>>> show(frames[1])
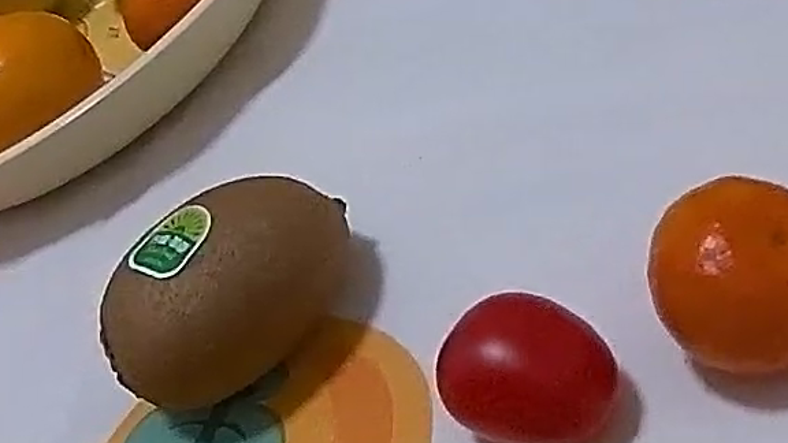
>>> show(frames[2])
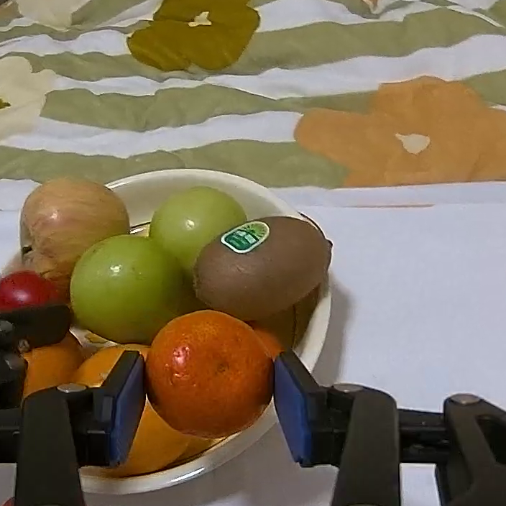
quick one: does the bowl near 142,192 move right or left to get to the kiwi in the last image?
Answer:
right
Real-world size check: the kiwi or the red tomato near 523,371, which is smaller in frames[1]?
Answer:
red tomato
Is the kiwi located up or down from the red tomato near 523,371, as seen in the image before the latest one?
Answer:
up
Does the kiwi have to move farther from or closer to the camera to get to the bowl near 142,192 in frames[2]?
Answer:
farther
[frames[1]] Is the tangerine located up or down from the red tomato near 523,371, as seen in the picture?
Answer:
up
